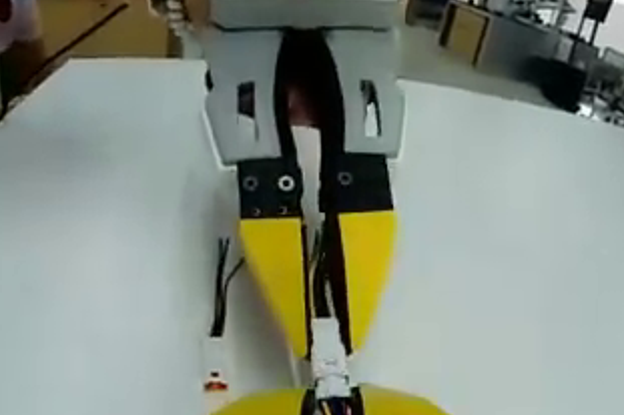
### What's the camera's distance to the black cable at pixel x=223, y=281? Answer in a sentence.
The black cable at pixel x=223, y=281 sits 220 millimeters from the camera.

